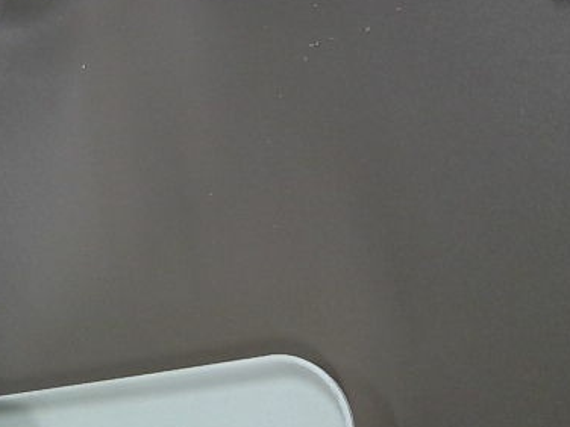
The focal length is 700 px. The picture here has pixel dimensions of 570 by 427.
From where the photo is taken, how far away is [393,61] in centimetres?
34.0

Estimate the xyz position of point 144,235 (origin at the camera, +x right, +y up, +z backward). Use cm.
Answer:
(-7.7, -1.2, -38.2)

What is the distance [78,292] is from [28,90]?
134mm

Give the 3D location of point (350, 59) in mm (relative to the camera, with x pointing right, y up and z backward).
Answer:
(32, 75, -348)

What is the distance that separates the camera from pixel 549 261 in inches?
11.80

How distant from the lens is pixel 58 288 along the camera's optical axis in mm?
402

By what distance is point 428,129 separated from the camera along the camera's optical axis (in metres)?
0.33

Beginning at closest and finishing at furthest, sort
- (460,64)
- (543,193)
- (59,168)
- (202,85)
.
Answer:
1. (543,193)
2. (460,64)
3. (202,85)
4. (59,168)

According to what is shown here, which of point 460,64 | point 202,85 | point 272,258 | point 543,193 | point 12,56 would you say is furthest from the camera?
point 12,56

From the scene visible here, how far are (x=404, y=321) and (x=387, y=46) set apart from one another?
0.431 feet

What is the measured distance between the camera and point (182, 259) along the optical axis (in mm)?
371

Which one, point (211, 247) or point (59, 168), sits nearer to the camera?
point (211, 247)

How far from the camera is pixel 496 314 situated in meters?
0.30

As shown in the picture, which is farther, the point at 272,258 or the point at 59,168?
the point at 59,168

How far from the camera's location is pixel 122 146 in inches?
15.62

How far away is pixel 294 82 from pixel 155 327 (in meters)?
0.15

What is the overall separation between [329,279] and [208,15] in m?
0.16

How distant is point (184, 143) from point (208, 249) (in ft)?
0.20

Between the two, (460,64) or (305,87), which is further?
(305,87)

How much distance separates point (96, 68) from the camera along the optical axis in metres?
0.41

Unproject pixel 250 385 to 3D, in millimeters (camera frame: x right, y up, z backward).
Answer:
(-17, -85, -342)

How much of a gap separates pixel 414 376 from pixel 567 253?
0.274ft

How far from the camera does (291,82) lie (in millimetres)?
360
